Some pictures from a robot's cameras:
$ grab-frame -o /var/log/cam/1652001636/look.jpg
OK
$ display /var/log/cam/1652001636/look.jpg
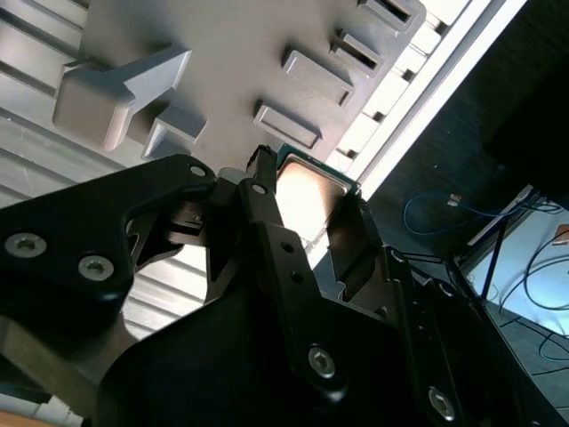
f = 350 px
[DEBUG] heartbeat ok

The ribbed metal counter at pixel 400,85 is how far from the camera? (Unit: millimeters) 290 mm
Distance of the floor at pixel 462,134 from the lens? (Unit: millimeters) 1200 mm
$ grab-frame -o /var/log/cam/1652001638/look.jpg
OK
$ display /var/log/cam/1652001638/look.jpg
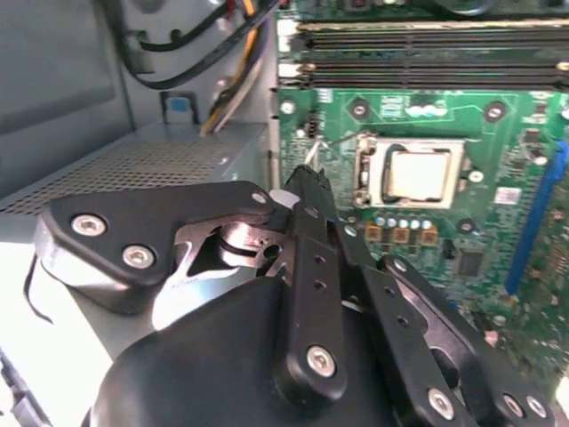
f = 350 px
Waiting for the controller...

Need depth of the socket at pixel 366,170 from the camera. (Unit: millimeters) 225 mm
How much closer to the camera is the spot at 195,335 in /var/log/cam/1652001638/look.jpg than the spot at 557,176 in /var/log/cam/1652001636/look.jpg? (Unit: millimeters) 861 mm
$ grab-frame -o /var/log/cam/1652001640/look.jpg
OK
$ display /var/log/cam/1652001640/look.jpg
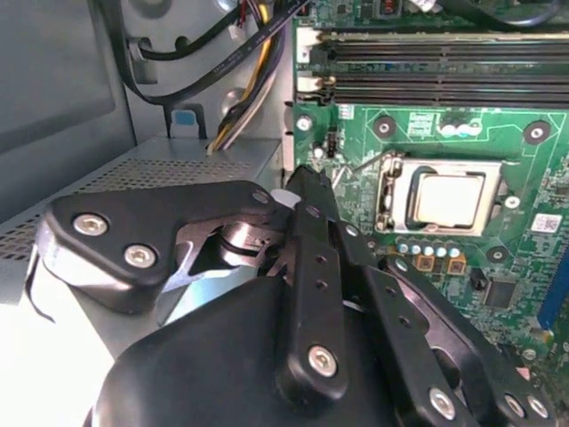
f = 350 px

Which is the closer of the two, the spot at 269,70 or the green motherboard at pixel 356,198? the spot at 269,70
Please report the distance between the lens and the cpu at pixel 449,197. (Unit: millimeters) 197 mm
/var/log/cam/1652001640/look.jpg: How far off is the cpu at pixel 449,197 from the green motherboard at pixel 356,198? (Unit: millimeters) 52 mm
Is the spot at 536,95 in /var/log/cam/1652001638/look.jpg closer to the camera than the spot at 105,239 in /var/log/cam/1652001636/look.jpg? no
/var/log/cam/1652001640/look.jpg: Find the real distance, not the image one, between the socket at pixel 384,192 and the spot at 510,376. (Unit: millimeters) 130 mm
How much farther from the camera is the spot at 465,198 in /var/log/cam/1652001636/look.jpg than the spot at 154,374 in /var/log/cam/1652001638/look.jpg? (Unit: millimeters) 1276 mm
